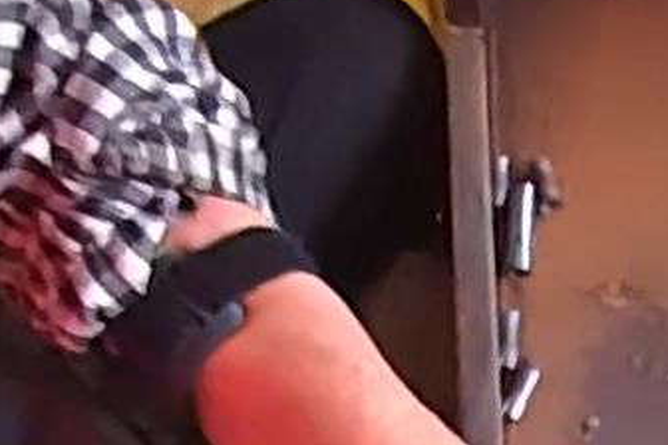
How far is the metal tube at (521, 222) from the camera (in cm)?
56.7
